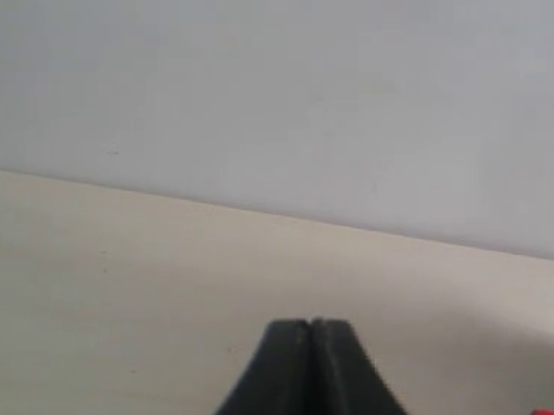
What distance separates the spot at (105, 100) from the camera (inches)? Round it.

Somewhere near 26 in.

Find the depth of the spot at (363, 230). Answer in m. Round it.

It's roughly 0.73 m from the lens.

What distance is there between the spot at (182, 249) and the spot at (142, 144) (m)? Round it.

About 0.13 m.

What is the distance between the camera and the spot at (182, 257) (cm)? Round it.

It's roughly 60 cm from the lens.

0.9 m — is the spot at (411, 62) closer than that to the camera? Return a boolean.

true

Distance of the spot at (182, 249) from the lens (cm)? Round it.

Close to 61 cm.

